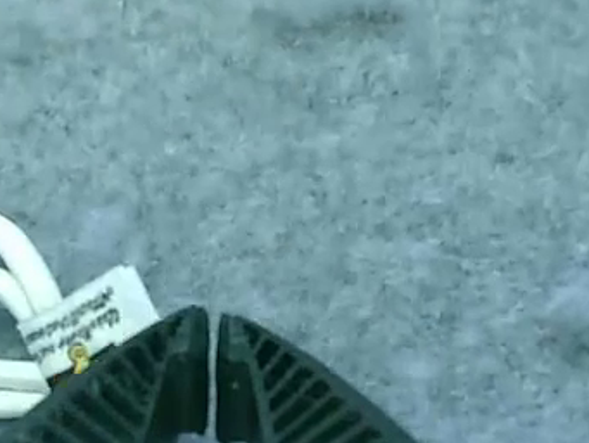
What's the range from the camera to point [534, 165], in centimetres? A rough figure will do. Tell me briefly.
=> I'd estimate 17 centimeters.
How far is point [178, 139] from me, looking through this camera, in centimetres? A rough figure will do. Tell me briefly.
=> Roughly 17 centimeters from the viewpoint.
So how far away from us is point [531, 52] in this picture, in centimetres? A rough figure will do. Tell me briefly.
=> I'd estimate 18 centimeters.
In terms of distance to the camera, which is greater: point [242, 149] or point [178, 416]? Tell me briefly.
=> That would be point [242, 149].
Work out how far point [417, 421] is from the camera's viewpoint. (Unit: centimetres) A rough figure will do. Tell me briefly.
=> Estimated at 16 centimeters.
